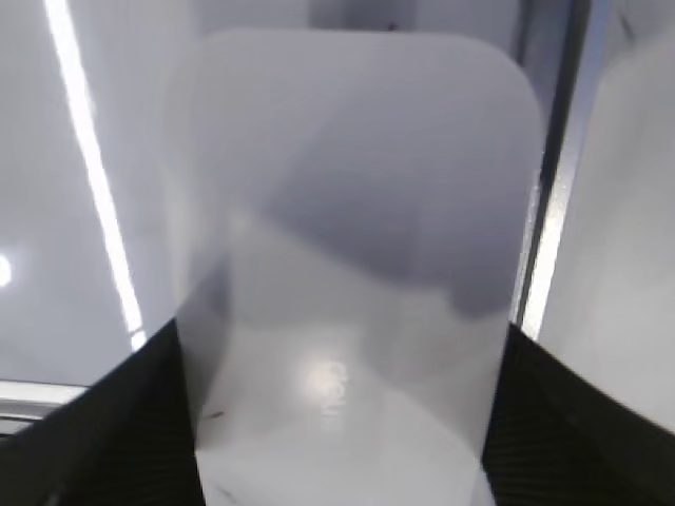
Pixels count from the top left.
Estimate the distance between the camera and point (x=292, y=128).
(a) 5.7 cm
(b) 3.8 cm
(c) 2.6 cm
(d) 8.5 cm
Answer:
d
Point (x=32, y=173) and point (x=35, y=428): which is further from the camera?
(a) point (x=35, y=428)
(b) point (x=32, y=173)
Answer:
b
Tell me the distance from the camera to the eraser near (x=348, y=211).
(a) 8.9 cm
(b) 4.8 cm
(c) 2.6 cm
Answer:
a
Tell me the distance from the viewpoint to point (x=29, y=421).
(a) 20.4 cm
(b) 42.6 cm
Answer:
a
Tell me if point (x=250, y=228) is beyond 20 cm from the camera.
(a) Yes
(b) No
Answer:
b
